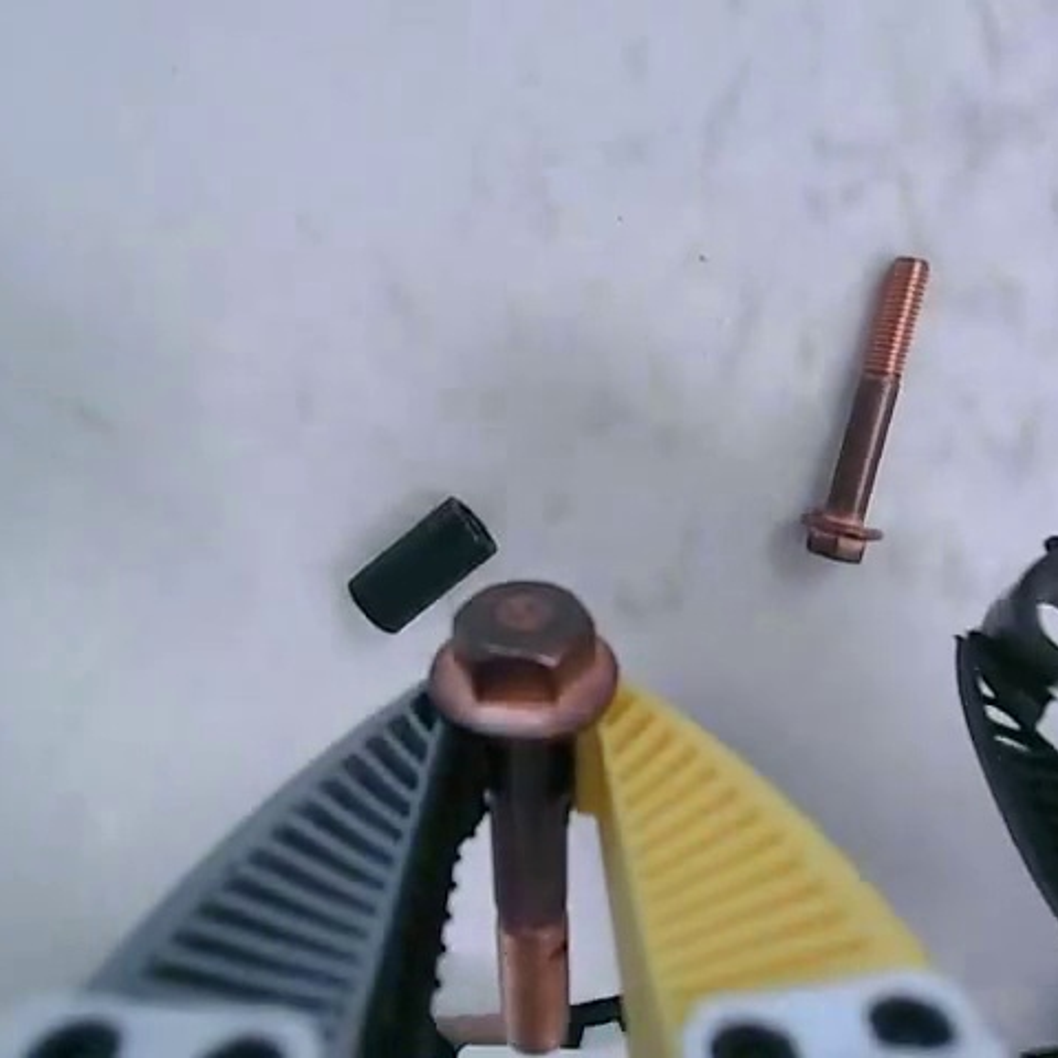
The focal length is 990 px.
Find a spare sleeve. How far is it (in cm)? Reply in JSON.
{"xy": [422, 563], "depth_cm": 24.4}
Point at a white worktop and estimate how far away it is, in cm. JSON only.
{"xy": [206, 265], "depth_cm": 24.3}
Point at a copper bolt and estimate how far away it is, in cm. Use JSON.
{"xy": [521, 660], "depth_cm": 11.6}
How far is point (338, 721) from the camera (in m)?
0.265
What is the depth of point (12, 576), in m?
0.255
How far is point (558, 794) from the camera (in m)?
0.122
